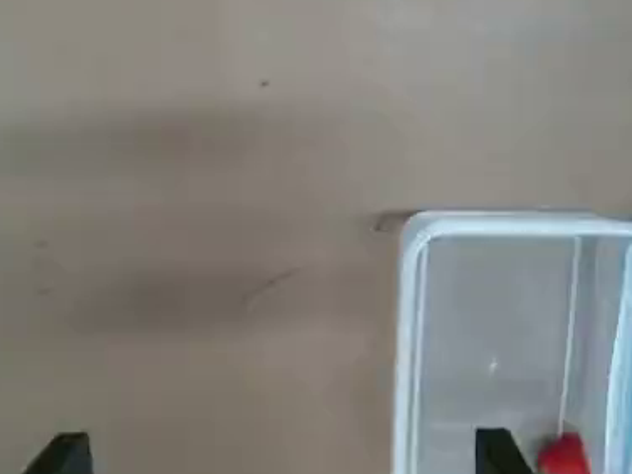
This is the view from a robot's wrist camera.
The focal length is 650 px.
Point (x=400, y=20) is 0 mm above the table.
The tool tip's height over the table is 218 mm.
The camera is 360 mm above the table.
